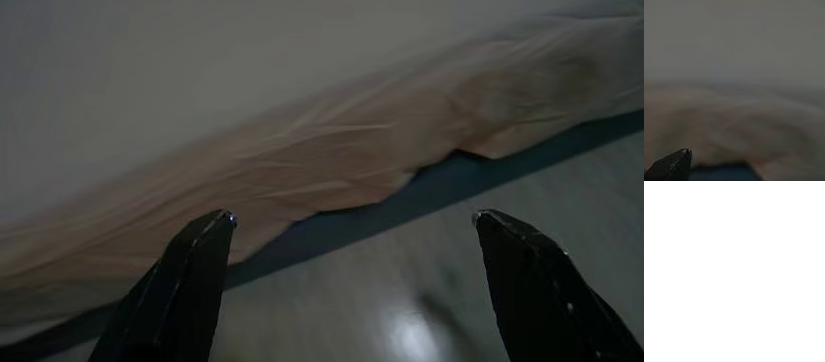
Seen from the camera, of the point at [775, 158] and the point at [808, 103] the further one is the point at [775, 158].
The camera sees the point at [648, 172] at a depth of 0.091 m.
The camera's distance to the point at [766, 58] comes out to 0.394 m.
